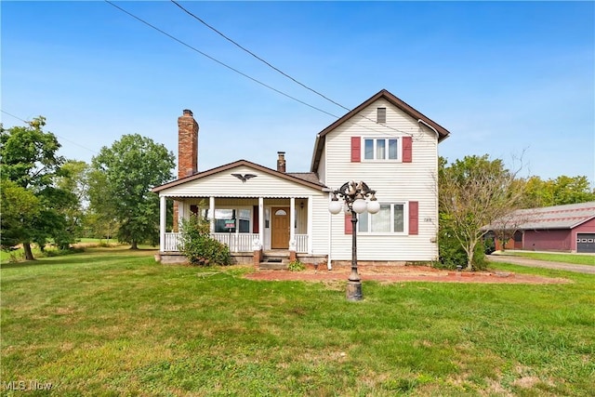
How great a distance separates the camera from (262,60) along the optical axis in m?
9.44

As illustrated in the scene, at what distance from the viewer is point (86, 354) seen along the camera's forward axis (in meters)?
4.00

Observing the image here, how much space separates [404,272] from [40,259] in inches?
901

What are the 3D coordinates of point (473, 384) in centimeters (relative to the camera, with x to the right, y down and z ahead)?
(188, 198, 346)

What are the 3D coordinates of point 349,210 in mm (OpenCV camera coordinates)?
(1247, 292, 7855)

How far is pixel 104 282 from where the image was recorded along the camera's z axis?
918 cm

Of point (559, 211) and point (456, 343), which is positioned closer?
point (456, 343)

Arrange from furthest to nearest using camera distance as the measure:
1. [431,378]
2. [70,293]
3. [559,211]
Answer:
[559,211], [70,293], [431,378]

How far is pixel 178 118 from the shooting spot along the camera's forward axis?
16.3 m

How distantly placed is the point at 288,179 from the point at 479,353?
32.4 ft

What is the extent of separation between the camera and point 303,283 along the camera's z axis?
910 centimetres

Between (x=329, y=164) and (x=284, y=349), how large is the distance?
10156 millimetres

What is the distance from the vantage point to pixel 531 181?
46906 mm

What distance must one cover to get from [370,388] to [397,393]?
10.4 inches

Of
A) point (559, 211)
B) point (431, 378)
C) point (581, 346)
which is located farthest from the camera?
point (559, 211)

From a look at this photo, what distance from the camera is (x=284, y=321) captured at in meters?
5.50

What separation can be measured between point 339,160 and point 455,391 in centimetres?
1104

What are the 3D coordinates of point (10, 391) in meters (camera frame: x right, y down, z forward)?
(-2.76, 1.86, 3.13)

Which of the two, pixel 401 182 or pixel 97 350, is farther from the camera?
pixel 401 182

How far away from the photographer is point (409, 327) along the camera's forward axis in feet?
17.2

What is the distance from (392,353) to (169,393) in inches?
104

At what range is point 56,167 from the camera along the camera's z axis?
21500mm

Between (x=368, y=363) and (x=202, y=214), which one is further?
(x=202, y=214)
